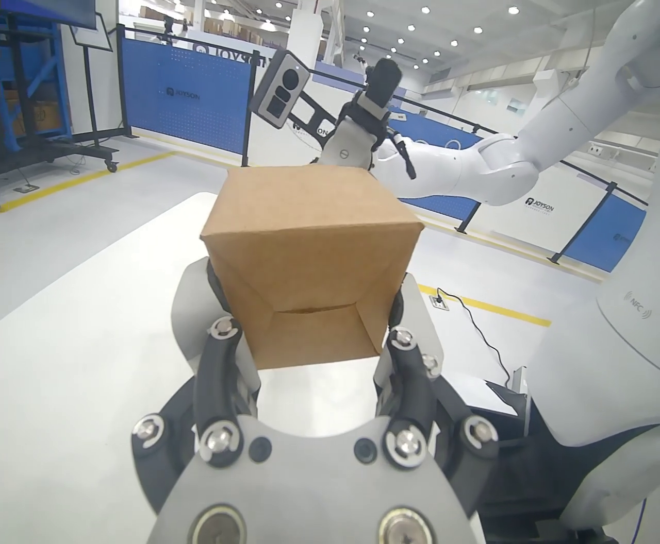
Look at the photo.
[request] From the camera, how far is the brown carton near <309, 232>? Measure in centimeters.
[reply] 8.8 cm
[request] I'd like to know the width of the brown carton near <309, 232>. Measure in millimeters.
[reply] 77 mm
